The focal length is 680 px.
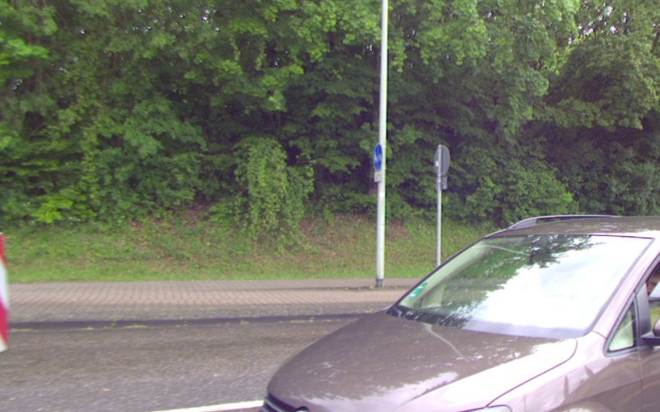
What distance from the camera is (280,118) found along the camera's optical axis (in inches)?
925

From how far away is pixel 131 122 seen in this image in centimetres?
1832

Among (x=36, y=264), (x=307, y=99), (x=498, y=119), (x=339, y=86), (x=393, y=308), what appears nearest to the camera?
(x=393, y=308)

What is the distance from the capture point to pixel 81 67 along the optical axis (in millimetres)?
18017

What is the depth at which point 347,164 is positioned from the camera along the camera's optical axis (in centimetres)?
2399

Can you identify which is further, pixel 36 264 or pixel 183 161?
pixel 183 161

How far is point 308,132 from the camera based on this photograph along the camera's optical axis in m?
22.0

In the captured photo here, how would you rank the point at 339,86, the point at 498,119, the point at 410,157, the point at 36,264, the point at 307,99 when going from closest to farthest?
1. the point at 36,264
2. the point at 339,86
3. the point at 307,99
4. the point at 410,157
5. the point at 498,119

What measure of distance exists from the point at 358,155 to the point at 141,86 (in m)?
6.35

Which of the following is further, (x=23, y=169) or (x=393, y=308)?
(x=23, y=169)

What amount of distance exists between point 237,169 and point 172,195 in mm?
1853

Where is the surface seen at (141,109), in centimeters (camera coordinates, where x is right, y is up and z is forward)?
(-469, 235, 1837)

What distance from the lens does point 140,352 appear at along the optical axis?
8.44 meters

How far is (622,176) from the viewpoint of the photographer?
23903 mm

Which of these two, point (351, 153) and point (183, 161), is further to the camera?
point (351, 153)

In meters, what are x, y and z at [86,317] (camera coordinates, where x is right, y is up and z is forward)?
(-3.59, -1.62, 10.86)

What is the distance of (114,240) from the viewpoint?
18479 millimetres

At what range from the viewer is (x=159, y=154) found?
18.9 meters

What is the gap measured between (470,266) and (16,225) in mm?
16557

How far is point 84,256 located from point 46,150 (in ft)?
9.21

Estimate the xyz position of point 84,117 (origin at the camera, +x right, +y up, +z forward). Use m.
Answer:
(-6.19, 2.18, 18.73)

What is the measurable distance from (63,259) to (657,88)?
17.4 m

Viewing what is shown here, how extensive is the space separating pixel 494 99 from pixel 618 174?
219 inches
